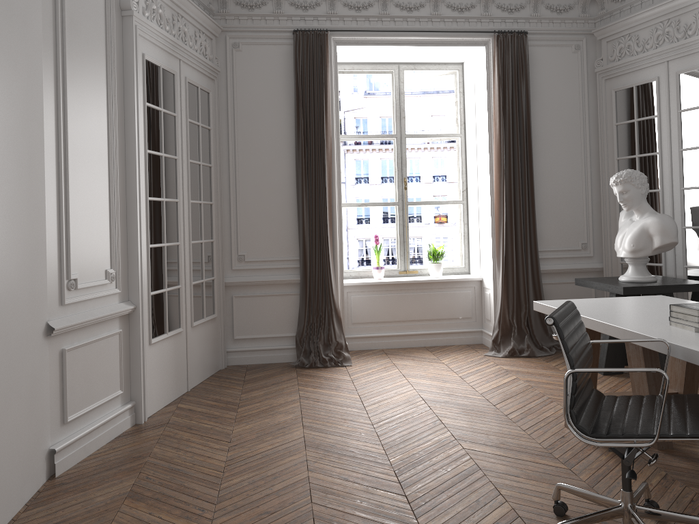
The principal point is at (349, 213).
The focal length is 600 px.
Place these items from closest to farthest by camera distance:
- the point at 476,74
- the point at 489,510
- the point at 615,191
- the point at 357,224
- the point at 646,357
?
the point at 489,510 → the point at 646,357 → the point at 615,191 → the point at 476,74 → the point at 357,224

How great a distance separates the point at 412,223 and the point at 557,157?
144 inches

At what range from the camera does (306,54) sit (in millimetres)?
5664

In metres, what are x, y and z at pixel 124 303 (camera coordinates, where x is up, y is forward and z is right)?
(-0.59, 3.94, -1.47)

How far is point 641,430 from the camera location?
7.03ft

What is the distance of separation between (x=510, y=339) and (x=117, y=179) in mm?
3814

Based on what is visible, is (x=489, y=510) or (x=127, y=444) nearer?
(x=489, y=510)

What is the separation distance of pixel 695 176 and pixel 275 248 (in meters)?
3.72

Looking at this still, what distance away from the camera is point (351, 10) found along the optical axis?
581 centimetres

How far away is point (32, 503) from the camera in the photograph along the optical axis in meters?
2.87

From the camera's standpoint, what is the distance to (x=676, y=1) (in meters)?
5.12

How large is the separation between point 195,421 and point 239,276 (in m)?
1.82

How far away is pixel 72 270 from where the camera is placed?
3.43 m

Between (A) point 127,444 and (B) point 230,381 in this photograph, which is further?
(B) point 230,381

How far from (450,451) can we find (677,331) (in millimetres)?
1367

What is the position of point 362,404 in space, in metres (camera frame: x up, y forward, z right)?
(-1.36, 4.30, 0.09)

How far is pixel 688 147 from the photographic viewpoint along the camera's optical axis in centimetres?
512

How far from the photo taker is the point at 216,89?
5516 millimetres

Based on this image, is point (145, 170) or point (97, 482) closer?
point (97, 482)

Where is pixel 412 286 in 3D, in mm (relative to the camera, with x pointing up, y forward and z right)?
(-753, 6206, 649)

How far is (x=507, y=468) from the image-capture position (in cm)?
312

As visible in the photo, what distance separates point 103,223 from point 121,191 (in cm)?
30

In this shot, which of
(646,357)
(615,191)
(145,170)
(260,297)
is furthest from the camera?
(260,297)
